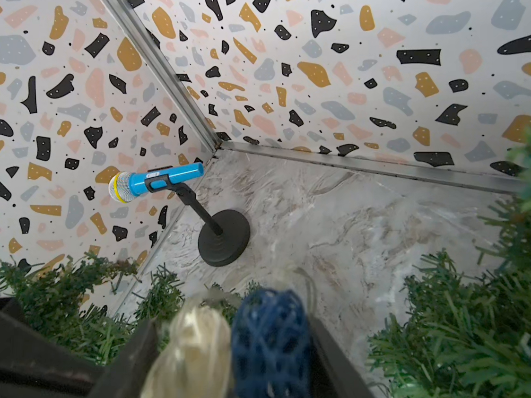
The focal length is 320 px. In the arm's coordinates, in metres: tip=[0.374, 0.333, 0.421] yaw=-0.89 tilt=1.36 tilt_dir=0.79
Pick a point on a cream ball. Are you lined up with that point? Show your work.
Cream ball: at (195, 365)
Going straight down, the gripper lands at: (232, 337)
Gap right in the picture ≈ -0.006 m
Gap up in the picture ≈ -0.009 m
Picture right, in the arm's axes = (cos(yaw), sin(yaw)) = (cos(-0.89), sin(-0.89)) = (0.629, -0.777)
Picture up, in the arm's axes = (-sin(yaw), cos(yaw)) = (0.777, 0.629)
Move = gap right * picture right + gap up * picture up = -0.006 * (0.629, -0.777) + (-0.009) * (0.777, 0.629) = (-0.011, -0.001) m
Goal = tip + move = (0.374, 0.333) + (-0.011, -0.001) = (0.363, 0.332) m
Distance to move = sqrt((-0.011)^2 + (-0.001)^2) = 0.011 m
Lined up (within 0.02 m)? 0.011 < 0.02, so yes
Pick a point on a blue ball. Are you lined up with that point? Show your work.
Blue ball: at (270, 359)
Going straight down, the gripper lands at: (232, 337)
Gap right in the picture ≈ 0.014 m
Gap up in the picture ≈ -0.010 m
Picture right, in the arm's axes = (cos(yaw), sin(yaw)) = (cos(-0.89), sin(-0.89)) = (0.629, -0.777)
Picture up, in the arm's axes = (-sin(yaw), cos(yaw)) = (0.777, 0.629)
Move = gap right * picture right + gap up * picture up = 0.014 * (0.629, -0.777) + (-0.010) * (0.777, 0.629) = (0.001, -0.017) m
Goal = tip + move = (0.374, 0.333) + (0.001, -0.017) = (0.375, 0.316) m
Distance to move = sqrt(0.001^2 + (-0.017)^2) = 0.017 m
Lined up (within 0.02 m)? 0.017 < 0.02, so yes
